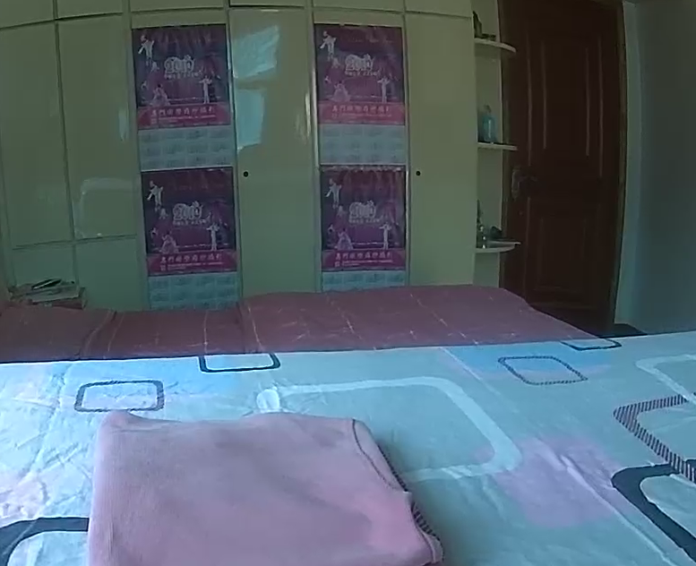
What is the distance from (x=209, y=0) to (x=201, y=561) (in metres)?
2.651

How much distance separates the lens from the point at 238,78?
2729mm

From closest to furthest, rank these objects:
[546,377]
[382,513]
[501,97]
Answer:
[382,513] → [546,377] → [501,97]

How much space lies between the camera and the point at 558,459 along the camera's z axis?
65.2 centimetres

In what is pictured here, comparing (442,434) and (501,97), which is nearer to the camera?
(442,434)

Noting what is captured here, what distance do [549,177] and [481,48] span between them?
2.817ft

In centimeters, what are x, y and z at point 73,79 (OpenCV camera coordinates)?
(-109.2, -90.1, 255.7)

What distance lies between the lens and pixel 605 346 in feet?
3.409

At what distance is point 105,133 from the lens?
264.3 cm

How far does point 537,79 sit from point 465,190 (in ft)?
3.229

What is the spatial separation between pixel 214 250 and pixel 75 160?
71.2 centimetres

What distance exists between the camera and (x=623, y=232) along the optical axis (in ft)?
12.532

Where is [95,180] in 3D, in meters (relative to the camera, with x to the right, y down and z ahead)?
(-1.039, -0.464, 2.674)

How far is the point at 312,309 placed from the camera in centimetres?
216.4

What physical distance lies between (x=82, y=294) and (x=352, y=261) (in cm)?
118.5

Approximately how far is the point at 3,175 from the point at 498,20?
255.1cm

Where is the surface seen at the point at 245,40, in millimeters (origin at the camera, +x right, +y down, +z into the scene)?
(-385, -1041, 2697)

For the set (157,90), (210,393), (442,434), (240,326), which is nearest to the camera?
(442,434)

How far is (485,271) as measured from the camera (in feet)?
11.103

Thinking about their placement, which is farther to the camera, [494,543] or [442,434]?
[442,434]

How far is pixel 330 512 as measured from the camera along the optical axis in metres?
0.484

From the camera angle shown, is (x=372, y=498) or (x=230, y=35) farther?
(x=230, y=35)

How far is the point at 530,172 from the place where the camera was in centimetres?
359.6
